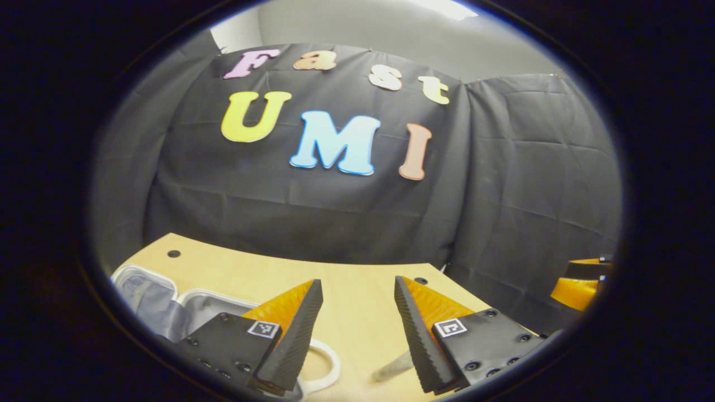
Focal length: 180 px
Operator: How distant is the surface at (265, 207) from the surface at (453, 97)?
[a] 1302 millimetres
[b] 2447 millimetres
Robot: [a] 1302 millimetres
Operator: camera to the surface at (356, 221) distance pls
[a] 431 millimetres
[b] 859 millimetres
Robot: [b] 859 millimetres
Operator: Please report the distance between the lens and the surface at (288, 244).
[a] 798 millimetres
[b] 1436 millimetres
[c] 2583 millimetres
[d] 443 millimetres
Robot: [a] 798 millimetres
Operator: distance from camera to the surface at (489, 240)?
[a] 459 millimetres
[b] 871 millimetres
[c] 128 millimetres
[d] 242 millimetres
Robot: [b] 871 millimetres
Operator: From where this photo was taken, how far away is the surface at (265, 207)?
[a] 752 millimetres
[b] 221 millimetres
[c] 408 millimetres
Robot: [a] 752 millimetres
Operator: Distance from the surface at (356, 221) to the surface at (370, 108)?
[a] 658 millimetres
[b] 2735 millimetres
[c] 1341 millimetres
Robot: [a] 658 millimetres
